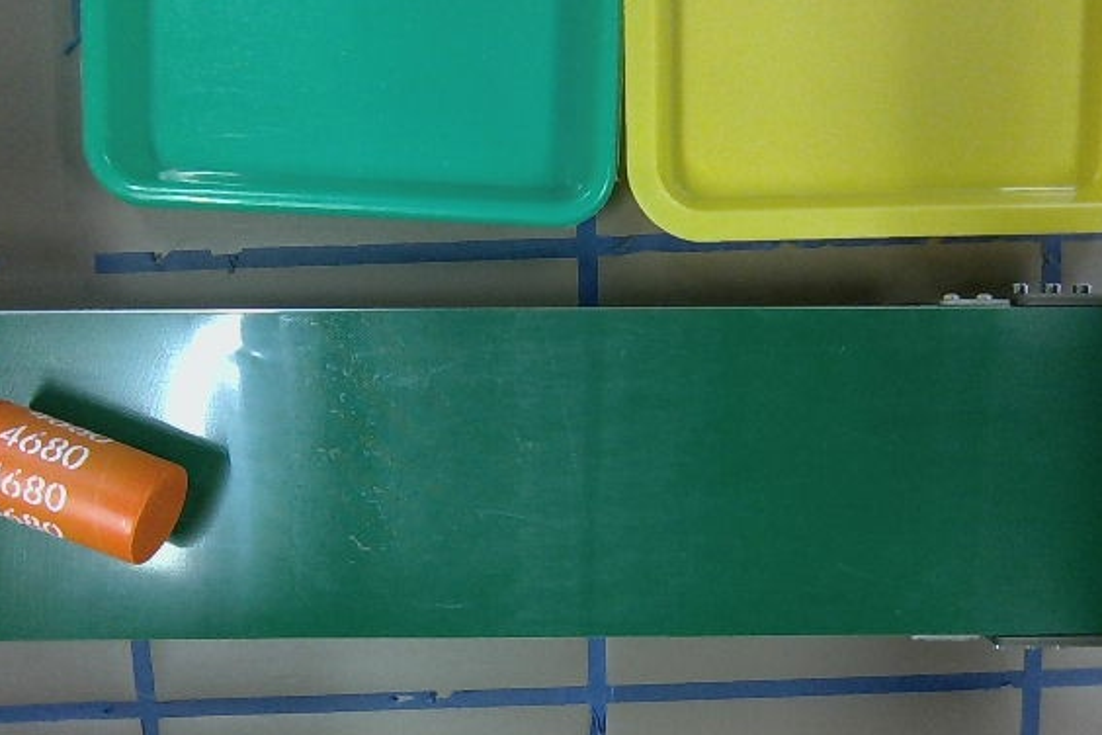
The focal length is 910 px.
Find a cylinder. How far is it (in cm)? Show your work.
Position in the image: (32, 468)
Edge pixels: (46, 532), (83, 429)
Apparent size = √((83 - 46)² + (532 - 429)²) = 109 px
Actual size ≈ 4.6 cm
Distance = focal length · actual size / apparent size = 910 · 4.6 / 109 = 38.4 cm
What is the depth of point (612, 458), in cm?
40.3
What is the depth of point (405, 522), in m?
0.407
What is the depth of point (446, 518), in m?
0.407
